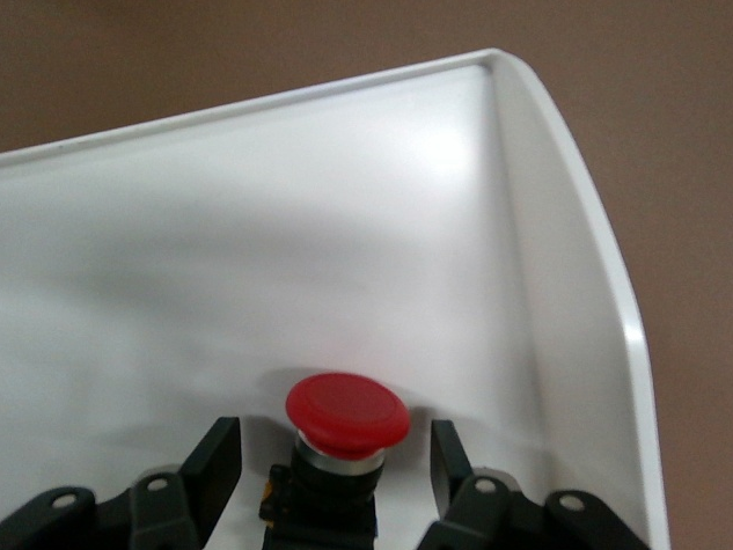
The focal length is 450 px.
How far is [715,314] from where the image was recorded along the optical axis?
0.32 m

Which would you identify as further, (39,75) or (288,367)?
(39,75)

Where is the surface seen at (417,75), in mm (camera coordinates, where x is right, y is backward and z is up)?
(16, -141, 63)

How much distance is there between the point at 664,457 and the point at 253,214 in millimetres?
360

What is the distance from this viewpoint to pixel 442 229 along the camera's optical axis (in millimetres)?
153

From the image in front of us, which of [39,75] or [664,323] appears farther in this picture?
[664,323]

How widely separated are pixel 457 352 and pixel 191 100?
0.23m

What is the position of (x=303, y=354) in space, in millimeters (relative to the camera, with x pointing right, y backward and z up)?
(-22, -160, -29)

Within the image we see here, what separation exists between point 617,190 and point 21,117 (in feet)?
1.24

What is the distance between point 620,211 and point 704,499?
24.1 centimetres

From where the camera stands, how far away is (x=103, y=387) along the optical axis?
0.533ft

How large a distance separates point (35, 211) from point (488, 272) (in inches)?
5.97

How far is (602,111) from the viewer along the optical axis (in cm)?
28.5

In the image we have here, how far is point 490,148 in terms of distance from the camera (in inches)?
5.77

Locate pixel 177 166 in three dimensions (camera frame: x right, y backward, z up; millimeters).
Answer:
(-61, -145, 35)

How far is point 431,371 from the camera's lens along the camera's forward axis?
0.531 feet

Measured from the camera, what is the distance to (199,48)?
268mm

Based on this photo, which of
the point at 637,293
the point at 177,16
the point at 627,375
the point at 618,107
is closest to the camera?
the point at 627,375

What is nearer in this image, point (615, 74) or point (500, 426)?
point (500, 426)

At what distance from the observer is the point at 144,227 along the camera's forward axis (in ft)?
0.49

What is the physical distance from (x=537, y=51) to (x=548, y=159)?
194mm

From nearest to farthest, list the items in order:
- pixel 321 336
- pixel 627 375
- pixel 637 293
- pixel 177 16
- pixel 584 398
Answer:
pixel 627 375 → pixel 584 398 → pixel 321 336 → pixel 177 16 → pixel 637 293

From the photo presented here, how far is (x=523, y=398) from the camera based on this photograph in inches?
6.35
